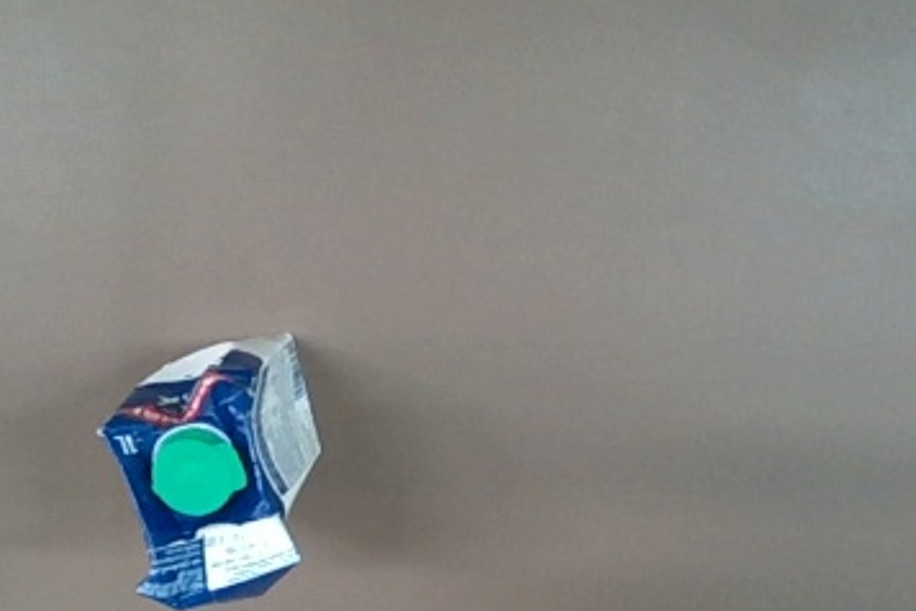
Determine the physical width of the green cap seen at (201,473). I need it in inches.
1.4 in
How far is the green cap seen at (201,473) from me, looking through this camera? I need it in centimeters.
37.1 cm
